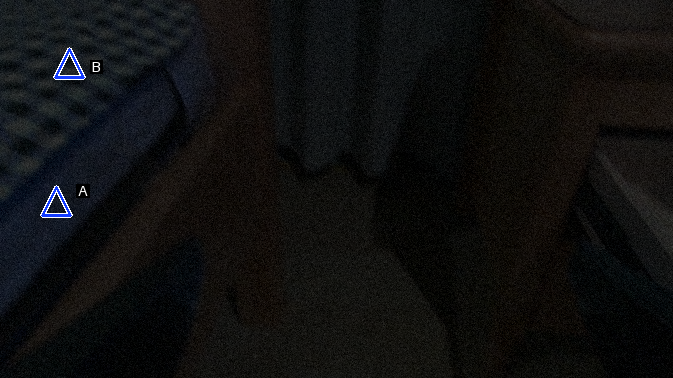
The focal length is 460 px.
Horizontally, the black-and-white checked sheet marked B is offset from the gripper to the left.
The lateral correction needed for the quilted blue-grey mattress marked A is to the left.
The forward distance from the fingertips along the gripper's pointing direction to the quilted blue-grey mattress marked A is 0.12 m.
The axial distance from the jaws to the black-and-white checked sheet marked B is 0.20 m.
